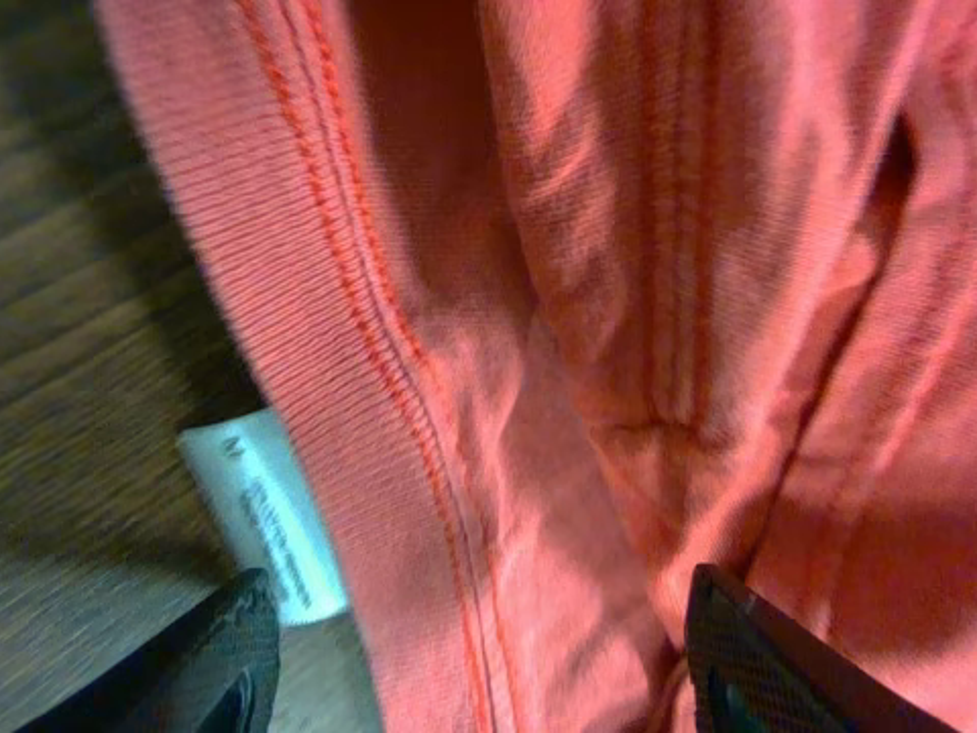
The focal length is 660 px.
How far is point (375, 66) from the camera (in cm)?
8.5
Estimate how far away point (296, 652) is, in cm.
10.5
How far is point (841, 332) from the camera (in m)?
0.114
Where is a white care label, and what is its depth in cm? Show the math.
Location: (237, 450)
Opposite edges: (224, 423), (321, 617)
Size in the image = √((321 - 224)² + (617 - 423)²) = 217 px
Actual size ≈ 3.3 cm
Distance = focal length · actual size / size in the image = 660 · 3.3 / 217 = 10.0 cm
